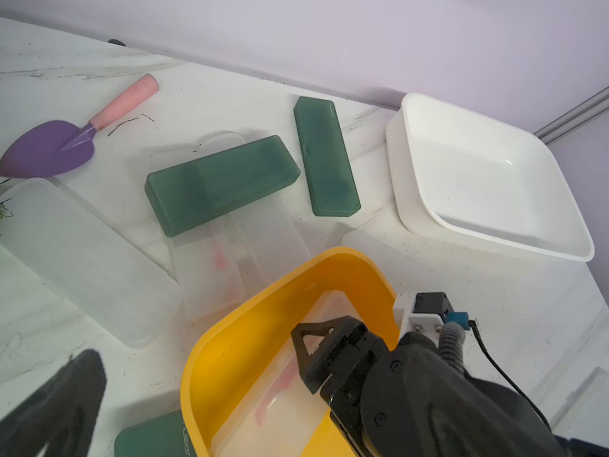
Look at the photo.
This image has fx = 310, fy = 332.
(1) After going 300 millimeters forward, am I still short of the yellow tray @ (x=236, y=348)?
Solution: No.
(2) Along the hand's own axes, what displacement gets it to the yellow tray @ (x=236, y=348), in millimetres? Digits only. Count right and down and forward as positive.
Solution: (-27, 197, 159)
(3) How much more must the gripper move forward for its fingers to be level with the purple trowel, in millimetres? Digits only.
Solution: 293
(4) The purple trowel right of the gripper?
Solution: No.
